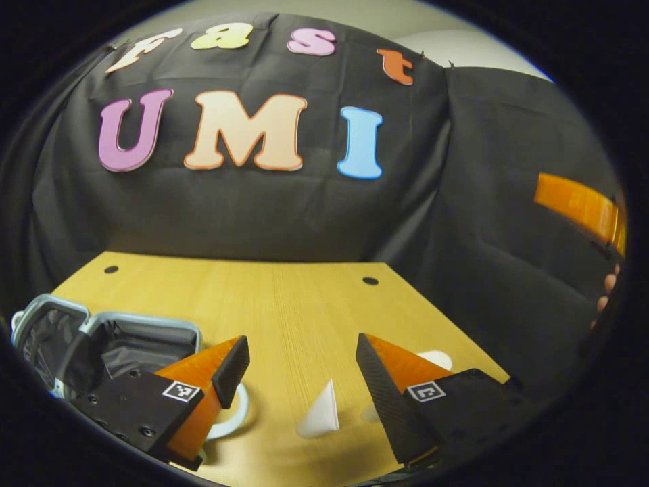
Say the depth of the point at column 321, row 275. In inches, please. roughly 26.2 in
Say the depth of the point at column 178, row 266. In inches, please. roughly 22.2 in
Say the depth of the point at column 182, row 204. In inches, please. roughly 22.0 in
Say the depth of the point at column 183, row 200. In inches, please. roughly 21.9 in
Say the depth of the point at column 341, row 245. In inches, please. roughly 30.9 in
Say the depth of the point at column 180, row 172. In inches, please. roughly 20.3 in
